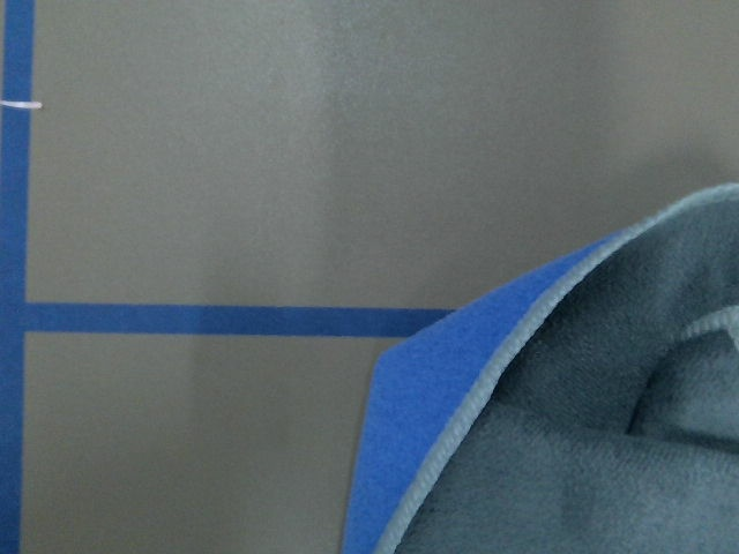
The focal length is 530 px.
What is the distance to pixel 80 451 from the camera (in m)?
0.184

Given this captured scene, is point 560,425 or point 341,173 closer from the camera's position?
point 560,425

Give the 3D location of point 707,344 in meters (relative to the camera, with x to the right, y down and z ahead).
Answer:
(0.103, 0.021, 0.163)

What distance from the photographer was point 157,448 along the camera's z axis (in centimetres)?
18.4

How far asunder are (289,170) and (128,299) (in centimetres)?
7.1

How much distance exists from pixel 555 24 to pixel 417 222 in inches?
3.33

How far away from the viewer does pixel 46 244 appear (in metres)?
0.183

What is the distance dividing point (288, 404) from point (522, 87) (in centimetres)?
13.7

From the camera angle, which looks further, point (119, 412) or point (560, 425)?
point (119, 412)

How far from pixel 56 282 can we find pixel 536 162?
0.171m

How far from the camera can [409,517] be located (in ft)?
0.477

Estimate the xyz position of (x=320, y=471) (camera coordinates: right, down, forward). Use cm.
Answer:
(-1.7, 6.8, 18.5)

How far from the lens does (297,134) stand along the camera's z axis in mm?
185

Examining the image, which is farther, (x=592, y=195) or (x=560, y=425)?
(x=592, y=195)

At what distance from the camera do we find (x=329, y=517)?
0.185 m

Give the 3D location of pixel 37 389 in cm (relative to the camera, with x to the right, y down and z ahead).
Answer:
(-11.5, 3.9, 18.3)

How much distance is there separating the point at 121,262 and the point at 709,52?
0.218 metres

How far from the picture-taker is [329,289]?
7.27 inches

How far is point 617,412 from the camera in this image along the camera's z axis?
0.595ft

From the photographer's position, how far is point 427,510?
179mm

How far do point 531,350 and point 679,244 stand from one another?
0.059m
